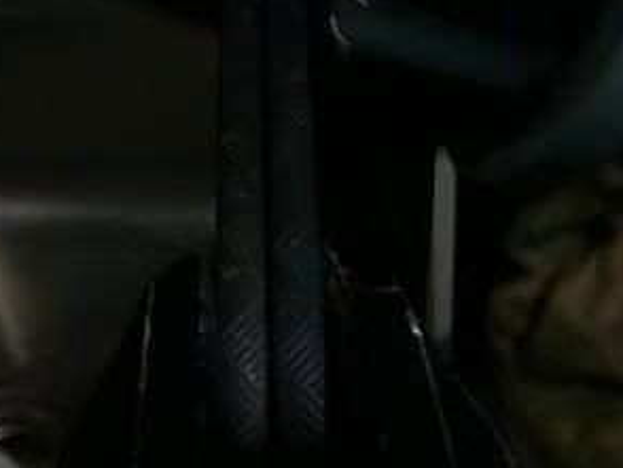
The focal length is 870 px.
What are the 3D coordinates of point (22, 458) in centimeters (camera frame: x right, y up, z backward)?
(-17.4, -13.5, -50.8)

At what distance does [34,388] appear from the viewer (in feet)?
1.802

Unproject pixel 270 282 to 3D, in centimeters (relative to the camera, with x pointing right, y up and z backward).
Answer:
(-0.4, -0.5, -8.4)

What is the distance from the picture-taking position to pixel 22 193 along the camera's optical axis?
0.643 m

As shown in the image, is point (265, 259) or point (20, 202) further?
point (20, 202)

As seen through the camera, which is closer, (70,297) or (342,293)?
(342,293)

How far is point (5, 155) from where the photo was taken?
2.086ft

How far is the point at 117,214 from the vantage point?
0.642m

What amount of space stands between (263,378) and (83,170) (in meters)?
0.590

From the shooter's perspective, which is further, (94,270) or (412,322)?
(94,270)

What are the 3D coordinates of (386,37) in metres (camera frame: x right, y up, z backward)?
(0.009, 0.024, -0.106)

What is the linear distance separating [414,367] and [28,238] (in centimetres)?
60.3

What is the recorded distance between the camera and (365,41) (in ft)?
0.345

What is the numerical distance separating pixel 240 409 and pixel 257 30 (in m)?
0.043

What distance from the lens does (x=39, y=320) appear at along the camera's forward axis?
0.597 metres

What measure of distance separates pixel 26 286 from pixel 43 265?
0.021 metres

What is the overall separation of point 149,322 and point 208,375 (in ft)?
0.034

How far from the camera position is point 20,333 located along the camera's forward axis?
0.590 meters

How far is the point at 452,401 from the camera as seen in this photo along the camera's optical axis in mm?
79

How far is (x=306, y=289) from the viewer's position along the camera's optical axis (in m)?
0.084

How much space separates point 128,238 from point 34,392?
14.3 cm
